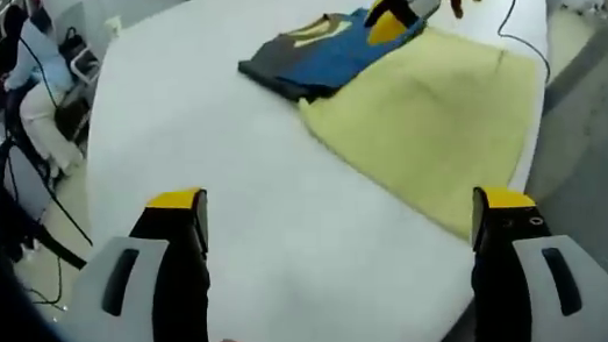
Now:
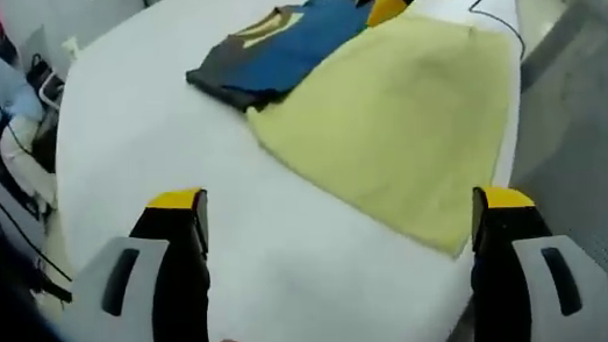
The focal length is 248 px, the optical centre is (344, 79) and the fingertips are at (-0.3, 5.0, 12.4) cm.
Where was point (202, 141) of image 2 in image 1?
[252, 125]
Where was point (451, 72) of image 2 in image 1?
[481, 88]
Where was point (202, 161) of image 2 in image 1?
[249, 145]
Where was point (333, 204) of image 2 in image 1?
[373, 191]
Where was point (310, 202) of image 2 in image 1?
[354, 187]
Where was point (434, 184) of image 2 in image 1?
[459, 181]
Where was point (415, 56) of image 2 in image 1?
[450, 71]
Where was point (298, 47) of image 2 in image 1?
[346, 51]
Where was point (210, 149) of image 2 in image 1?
[260, 133]
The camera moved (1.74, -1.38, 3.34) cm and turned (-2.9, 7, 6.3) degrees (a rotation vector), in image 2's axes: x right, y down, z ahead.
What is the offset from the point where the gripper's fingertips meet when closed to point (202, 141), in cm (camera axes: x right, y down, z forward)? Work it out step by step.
In image 1: (252, 125)
Lens distortion: too large to triangulate
Depth ≈ 23.0 cm
Right of the camera ≈ -15.3 cm
Down from the camera ≈ 6.6 cm
From the fingertips = (right, down, depth) - fingertips = (-15.3, 6.6, 23.0) - (-0.3, 5.0, 12.4) = (-15.0, 1.6, 10.6) cm
Is that point where the fingertips would close? no
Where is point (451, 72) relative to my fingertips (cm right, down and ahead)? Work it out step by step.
In image 1: (481, 88)
Lens distortion: too large to triangulate
Depth ≈ 30.2 cm
Right of the camera ≈ 14.0 cm
Down from the camera ≈ -0.9 cm
From the fingertips = (right, down, depth) - fingertips = (14.0, -0.9, 30.2) - (-0.3, 5.0, 12.4) = (14.3, -5.9, 17.8) cm
Is that point where the fingertips would close? no
